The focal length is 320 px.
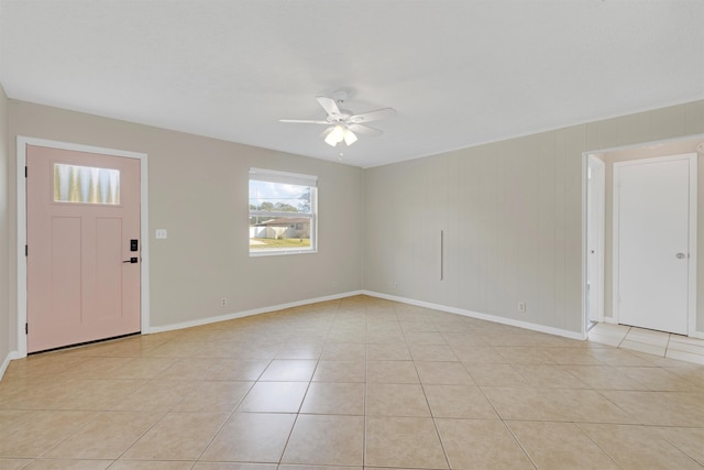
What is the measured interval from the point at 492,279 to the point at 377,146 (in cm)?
248

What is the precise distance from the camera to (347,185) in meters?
5.95

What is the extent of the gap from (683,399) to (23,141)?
238 inches

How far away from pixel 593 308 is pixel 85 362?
20.1 feet

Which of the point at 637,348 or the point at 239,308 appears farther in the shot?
the point at 239,308

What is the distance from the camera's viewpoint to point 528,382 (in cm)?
261

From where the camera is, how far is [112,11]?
1.80m

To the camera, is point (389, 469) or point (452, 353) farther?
point (452, 353)

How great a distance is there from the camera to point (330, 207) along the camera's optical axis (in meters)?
5.70

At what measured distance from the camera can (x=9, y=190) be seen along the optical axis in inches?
118

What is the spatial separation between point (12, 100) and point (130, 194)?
1225 millimetres

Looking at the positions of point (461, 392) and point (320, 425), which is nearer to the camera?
point (320, 425)

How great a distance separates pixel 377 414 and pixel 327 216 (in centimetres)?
389

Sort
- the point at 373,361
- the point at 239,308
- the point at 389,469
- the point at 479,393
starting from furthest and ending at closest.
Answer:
the point at 239,308 > the point at 373,361 > the point at 479,393 > the point at 389,469

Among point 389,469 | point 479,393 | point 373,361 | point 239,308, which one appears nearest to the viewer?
point 389,469

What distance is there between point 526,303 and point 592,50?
2928mm

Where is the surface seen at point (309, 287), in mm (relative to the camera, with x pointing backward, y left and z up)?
(-5418, 725, -904)

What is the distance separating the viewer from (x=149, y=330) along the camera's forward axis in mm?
3791

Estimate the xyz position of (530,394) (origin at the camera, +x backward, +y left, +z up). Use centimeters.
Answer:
(-241, -136, -121)

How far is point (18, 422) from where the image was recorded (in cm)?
205

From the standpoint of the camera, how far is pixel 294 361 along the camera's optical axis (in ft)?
9.91

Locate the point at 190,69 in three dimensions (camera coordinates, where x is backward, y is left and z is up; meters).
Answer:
(-2.44, 1.24, 1.27)

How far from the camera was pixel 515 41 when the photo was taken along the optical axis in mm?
2070
